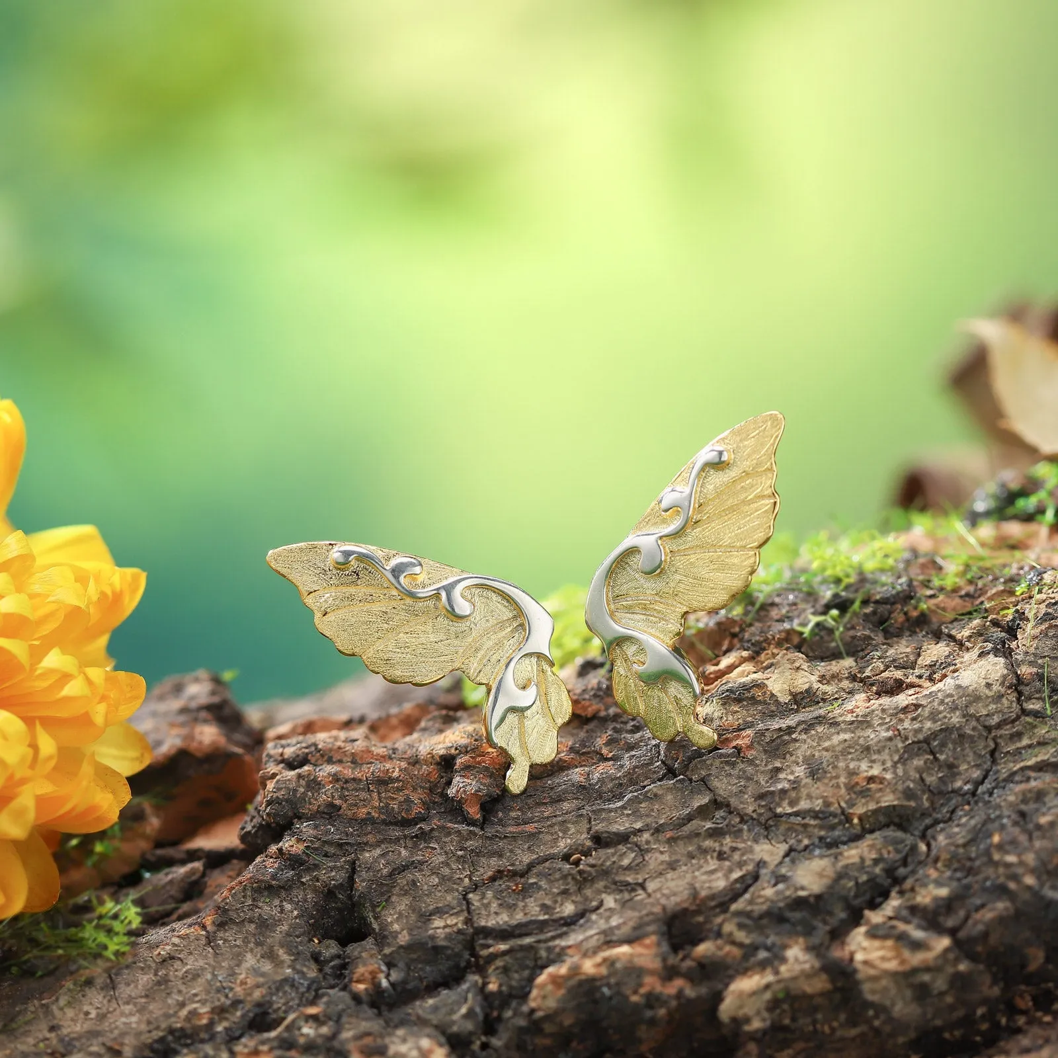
Q1. what is distance of the silver swirl detail at (652, 565) to the camera
A1. around 12.1cm

Q2. what is distance of the spot at pixel (806, 731) to the camera
A2. around 11.6cm

Q3. what is distance of the yellow flower petal at (70, 546) to the camera
A3. around 12.4cm

Q4. what is distance of the butterfly wing jewelry at (684, 574) to the camera
A4. around 12.1cm

Q5. what is distance of the spot at pixel (683, 688) to the camera
A5. around 11.8cm

Q6. what is distance of the spot at pixel (799, 602) to the camera
A6. around 13.3cm

Q7. Are the camera and the spot at pixel (453, 865) separated by more than 20cm? (yes/no)
A7. no

Q8. How far do you reckon the butterfly wing jewelry at (684, 574) is from the spot at pixel (799, 602)?
A8. around 1.6cm

